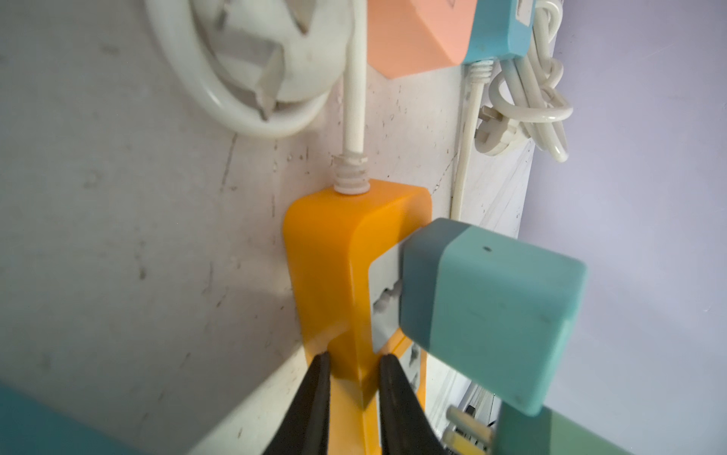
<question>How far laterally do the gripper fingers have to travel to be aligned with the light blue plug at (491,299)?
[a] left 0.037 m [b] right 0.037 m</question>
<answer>[b]</answer>
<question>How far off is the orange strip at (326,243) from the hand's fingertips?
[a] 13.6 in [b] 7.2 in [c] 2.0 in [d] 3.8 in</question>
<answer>[c]</answer>
